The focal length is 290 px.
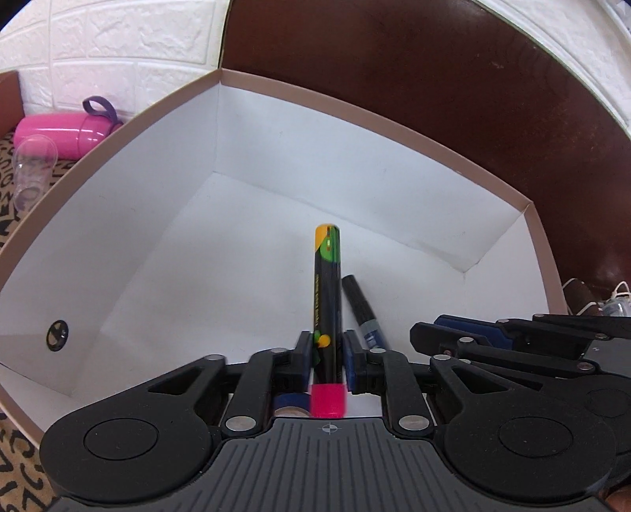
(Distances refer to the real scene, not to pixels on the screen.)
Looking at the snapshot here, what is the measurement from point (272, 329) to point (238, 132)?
0.588ft

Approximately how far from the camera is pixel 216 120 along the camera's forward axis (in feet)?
0.765

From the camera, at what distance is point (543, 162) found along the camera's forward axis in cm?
19.9

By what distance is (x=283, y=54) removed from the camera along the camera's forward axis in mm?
191

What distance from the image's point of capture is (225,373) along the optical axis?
89 mm

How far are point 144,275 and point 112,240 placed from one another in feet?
0.180

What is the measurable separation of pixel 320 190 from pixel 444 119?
13.4 centimetres

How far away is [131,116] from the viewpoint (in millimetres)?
268

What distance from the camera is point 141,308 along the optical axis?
19.6 cm

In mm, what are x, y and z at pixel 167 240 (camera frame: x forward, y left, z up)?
(234, 142, 23)

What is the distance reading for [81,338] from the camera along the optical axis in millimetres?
148

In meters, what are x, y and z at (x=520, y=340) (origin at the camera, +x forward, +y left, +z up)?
(0.136, -0.109, -0.041)

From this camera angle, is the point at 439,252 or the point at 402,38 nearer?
the point at 402,38

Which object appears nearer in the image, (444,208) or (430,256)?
(444,208)

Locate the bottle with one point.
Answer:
(63, 132)

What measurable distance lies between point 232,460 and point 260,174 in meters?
0.273

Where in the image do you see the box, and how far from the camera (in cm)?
[118, 221], 16.2 cm

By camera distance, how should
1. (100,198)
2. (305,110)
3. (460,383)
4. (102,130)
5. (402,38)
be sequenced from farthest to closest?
1. (102,130)
2. (305,110)
3. (402,38)
4. (100,198)
5. (460,383)

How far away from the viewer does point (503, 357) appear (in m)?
0.103

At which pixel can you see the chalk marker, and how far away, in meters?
(326,299), 0.163 meters
